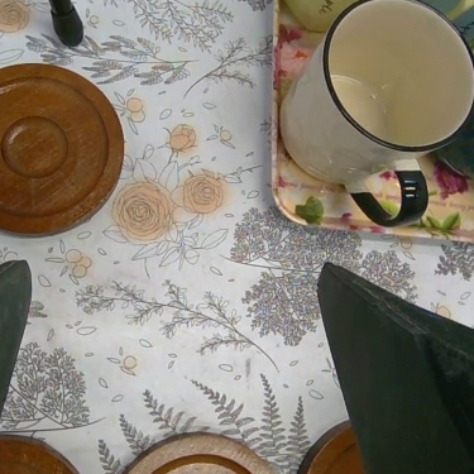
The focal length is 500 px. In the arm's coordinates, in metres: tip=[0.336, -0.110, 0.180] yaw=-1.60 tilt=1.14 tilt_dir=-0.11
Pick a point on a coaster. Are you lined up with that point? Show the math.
Coaster: pixel (33, 143)
Where the gripper would land, going straight down: (129, 312)
Offset right in the picture ≈ -0.064 m
Offset up in the picture ≈ 0.101 m
Picture right, in the arm's axes = (cos(yaw), sin(yaw)) = (cos(-1.60), sin(-1.60)) = (-0.029, -1.000)
Picture up, in the arm's axes = (-sin(yaw), cos(yaw)) = (1.000, -0.029)
Move = offset right × picture right + offset up × picture up = -0.064 × (-0.029, -1.000) + 0.101 × (1.000, -0.029) = (0.103, 0.061) m
New position = tip + move = (0.336, -0.110) + (0.103, 0.061) = (0.439, -0.049) m
Length of the move = √(0.103² + 0.061²) = 0.120 m
Lined up (within 0.02 m)? 0.120 ≥ 0.02, so no
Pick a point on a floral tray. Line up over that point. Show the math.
Floral tray: pixel (469, 211)
Where the gripper would land, going straight down: (129, 312)
Offset right in the picture ≈ 0.236 m
Offset up in the picture ≈ 0.074 m
Picture right, in the arm's axes = (cos(yaw), sin(yaw)) = (cos(-1.60), sin(-1.60)) = (-0.029, -1.000)
Picture up, in the arm's axes = (-sin(yaw), cos(yaw)) = (1.000, -0.029)
Move = offset right × picture right + offset up × picture up = 0.236 × (-0.029, -1.000) + 0.074 × (1.000, -0.029) = (0.067, -0.238) m
New position = tip + move = (0.336, -0.110) + (0.067, -0.238) = (0.403, -0.348) m
Length of the move = √(0.067² + (-0.238)²) = 0.247 m
Lined up to begin with (within 0.02 m)? 0.247 ≥ 0.02, so no
